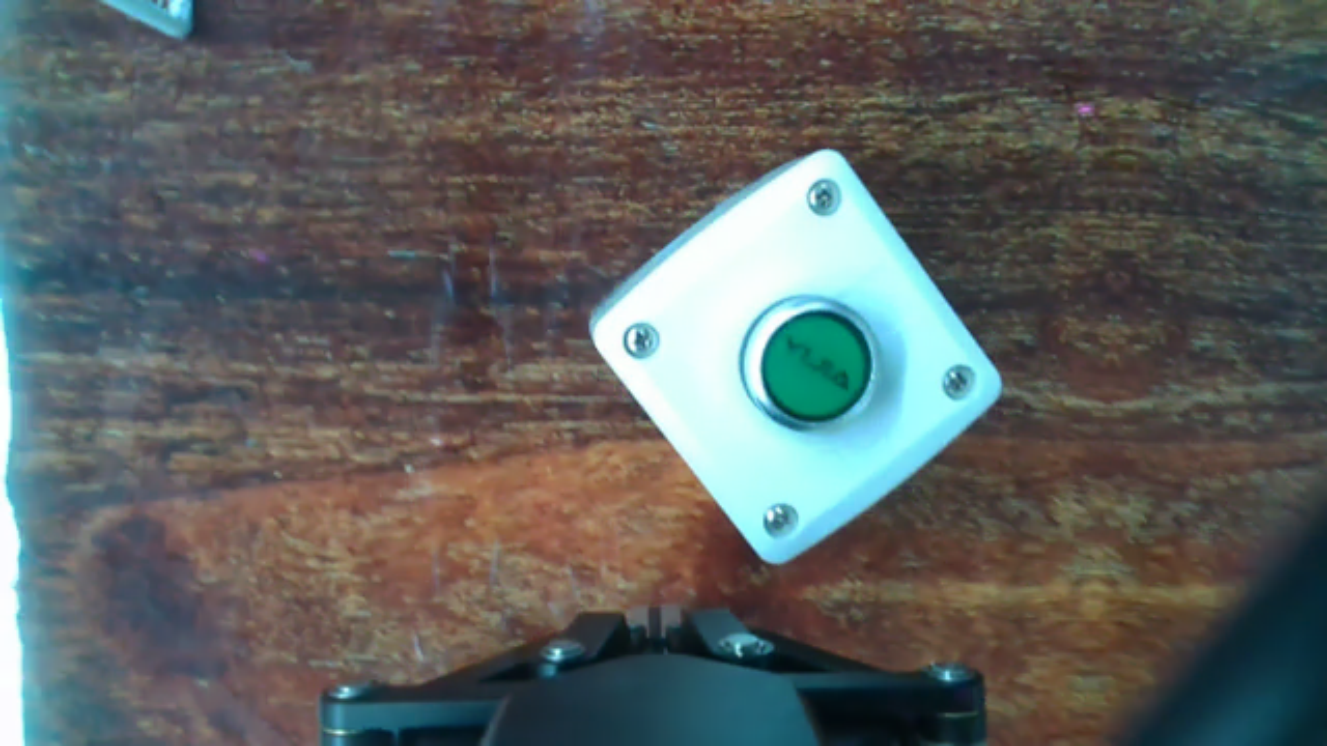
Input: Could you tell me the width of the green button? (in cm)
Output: 2.4 centimetres
